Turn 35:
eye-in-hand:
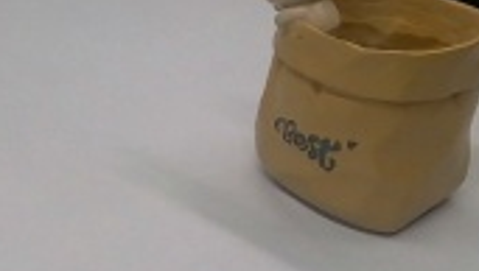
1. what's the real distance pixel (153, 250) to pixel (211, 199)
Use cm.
About 4.0 centimeters, straight-line.
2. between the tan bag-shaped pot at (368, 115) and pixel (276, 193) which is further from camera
My answer is pixel (276, 193).
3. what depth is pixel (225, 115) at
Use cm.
It's about 33.5 centimeters away.
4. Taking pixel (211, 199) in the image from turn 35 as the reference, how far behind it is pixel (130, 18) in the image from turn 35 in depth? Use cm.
The gap is 21.0 centimeters.
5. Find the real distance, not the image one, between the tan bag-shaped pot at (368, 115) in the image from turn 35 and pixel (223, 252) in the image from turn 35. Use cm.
It's about 7.4 centimeters.
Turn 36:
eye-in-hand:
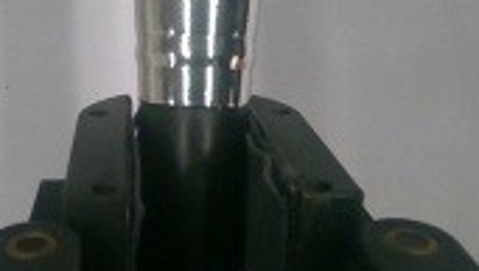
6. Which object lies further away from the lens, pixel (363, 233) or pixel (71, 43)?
Probably pixel (71, 43).
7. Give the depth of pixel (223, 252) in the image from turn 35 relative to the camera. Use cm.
23.7 centimeters.
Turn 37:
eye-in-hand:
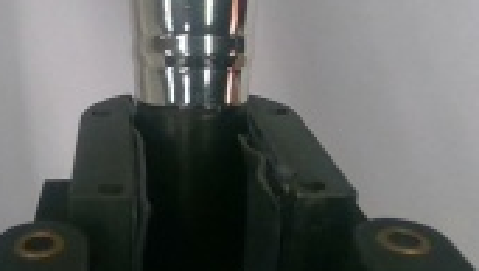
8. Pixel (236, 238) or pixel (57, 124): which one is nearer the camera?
That would be pixel (236, 238).
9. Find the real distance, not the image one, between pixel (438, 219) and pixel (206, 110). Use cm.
Somewhere around 13.3 centimeters.
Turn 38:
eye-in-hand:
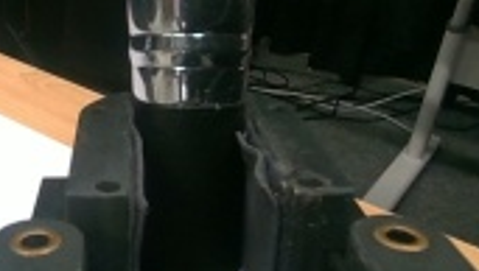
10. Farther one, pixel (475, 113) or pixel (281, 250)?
Pixel (475, 113) is the more distant one.
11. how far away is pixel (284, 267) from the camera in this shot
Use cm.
It's roughly 7.9 centimeters from the lens.
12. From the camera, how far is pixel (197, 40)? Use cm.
Estimated at 8.9 centimeters.
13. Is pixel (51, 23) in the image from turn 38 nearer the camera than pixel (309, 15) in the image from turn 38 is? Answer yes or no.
Yes
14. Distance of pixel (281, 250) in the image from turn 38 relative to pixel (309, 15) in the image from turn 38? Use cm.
Around 200.6 centimeters.
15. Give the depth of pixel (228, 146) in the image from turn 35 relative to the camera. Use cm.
30.6 centimeters.
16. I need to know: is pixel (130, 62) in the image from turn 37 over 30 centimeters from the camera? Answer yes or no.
No
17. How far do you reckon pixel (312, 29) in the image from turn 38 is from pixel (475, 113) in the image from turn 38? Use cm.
roughly 55.7 centimeters
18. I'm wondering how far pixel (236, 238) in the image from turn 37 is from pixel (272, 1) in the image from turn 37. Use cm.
Around 14.4 centimeters.
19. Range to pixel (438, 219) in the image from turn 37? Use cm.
20.5 centimeters or so.
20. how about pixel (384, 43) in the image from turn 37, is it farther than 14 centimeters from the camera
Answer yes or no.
Yes
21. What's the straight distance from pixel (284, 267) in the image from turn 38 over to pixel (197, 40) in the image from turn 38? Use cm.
About 3.4 centimeters apart.
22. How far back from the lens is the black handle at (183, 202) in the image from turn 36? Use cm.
That's 9.1 centimeters.
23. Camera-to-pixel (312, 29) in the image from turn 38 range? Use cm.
Pixel (312, 29) in the image from turn 38 sits about 205.1 centimeters away.
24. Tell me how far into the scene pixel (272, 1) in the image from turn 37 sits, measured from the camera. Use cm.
Maybe 22.4 centimeters.
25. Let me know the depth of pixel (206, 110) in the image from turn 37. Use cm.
The camera is 9.3 centimeters from pixel (206, 110) in the image from turn 37.
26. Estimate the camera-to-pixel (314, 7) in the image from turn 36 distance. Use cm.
The camera is 18.5 centimeters from pixel (314, 7) in the image from turn 36.
